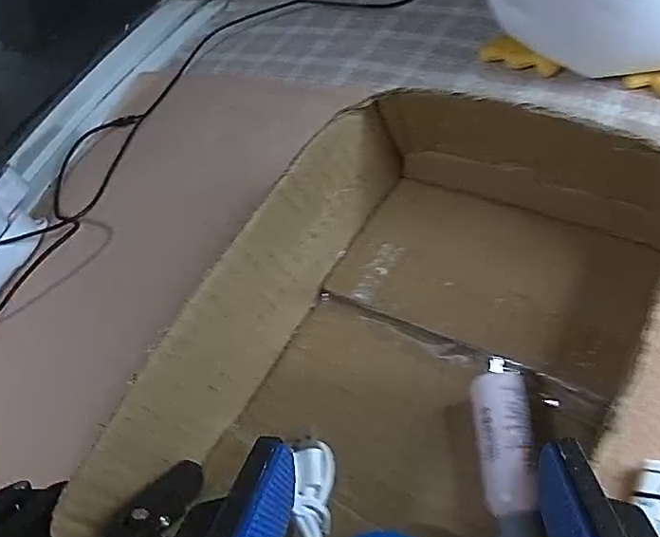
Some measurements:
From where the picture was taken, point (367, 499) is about 22.5 centimeters away.
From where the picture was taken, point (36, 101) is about 53.1 centimeters away.
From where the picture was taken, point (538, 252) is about 25.6 centimeters away.
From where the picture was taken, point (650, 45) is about 26.6 centimeters away.
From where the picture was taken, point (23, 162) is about 50.9 centimeters away.
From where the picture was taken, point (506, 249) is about 26.4 centimeters away.
